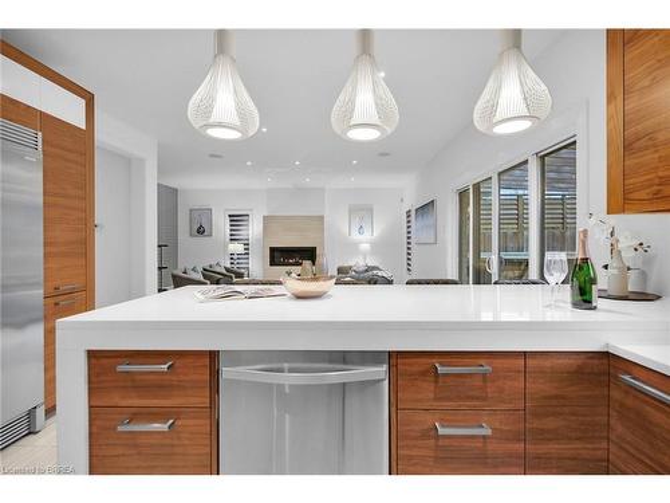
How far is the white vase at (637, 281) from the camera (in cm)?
178.0
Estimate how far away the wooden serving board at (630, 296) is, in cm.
161.3
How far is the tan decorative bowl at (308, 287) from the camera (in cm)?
163.6
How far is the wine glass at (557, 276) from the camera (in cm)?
143.7
